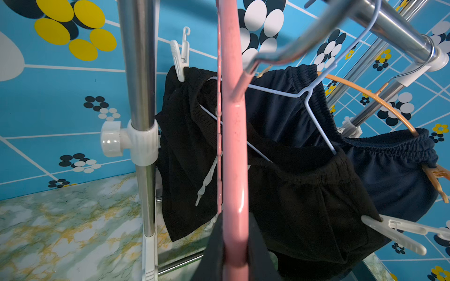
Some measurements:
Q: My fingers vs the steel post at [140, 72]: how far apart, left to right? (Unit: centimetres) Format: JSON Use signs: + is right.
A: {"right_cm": -7}
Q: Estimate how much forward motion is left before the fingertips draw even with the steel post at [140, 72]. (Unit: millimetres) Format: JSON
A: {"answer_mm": 54}
